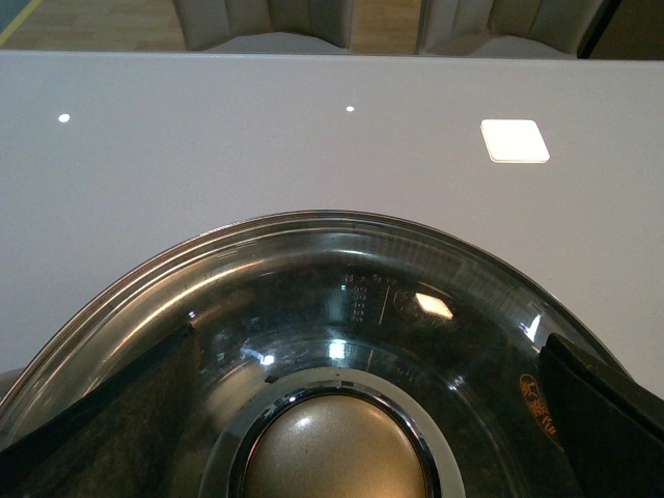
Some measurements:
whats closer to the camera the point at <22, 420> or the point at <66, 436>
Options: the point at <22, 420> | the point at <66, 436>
the point at <66, 436>
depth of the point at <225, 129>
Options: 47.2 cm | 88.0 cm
47.2 cm
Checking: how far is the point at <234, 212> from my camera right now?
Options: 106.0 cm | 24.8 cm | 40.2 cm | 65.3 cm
40.2 cm
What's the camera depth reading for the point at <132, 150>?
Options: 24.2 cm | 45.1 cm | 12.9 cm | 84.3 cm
45.1 cm
